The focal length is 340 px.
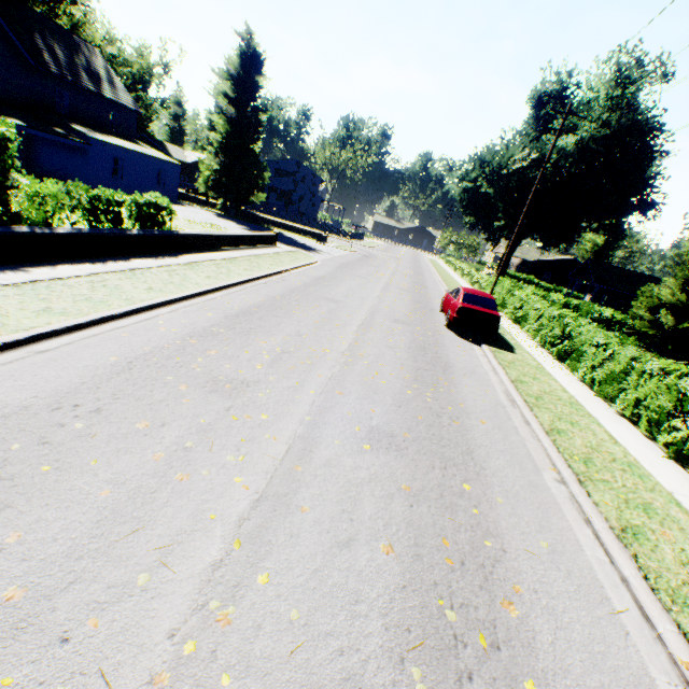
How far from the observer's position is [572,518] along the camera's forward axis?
4.93 metres

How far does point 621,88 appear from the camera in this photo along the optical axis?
29.1m

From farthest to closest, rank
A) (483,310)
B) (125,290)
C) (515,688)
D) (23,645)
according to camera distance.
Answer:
(483,310)
(125,290)
(515,688)
(23,645)

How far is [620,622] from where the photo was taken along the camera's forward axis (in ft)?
11.7

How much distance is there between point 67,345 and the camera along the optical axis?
556 centimetres

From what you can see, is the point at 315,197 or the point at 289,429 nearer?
the point at 289,429

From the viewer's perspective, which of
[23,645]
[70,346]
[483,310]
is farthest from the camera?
[483,310]

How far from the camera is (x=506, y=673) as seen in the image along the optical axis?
2.82 meters

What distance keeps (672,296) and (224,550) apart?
31.6 m

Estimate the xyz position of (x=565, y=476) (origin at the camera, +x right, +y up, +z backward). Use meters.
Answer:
(3.71, -2.21, -5.77)

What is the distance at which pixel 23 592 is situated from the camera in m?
2.46

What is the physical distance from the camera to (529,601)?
11.5ft

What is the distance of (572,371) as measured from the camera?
40.1 ft

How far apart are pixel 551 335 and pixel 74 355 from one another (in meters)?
15.9

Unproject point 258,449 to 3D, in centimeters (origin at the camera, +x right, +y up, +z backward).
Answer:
(-111, -136, -448)

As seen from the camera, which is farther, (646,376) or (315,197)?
(315,197)

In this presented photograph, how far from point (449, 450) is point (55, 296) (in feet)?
26.3

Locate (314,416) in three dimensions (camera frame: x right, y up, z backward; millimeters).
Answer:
(-476, -1151, -5539)

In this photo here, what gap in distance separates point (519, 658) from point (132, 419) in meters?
4.75

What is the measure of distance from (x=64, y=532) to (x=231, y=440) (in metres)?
1.85

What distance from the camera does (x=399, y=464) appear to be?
498 cm

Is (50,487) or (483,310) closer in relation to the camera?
(50,487)

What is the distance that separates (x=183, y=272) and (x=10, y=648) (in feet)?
33.0
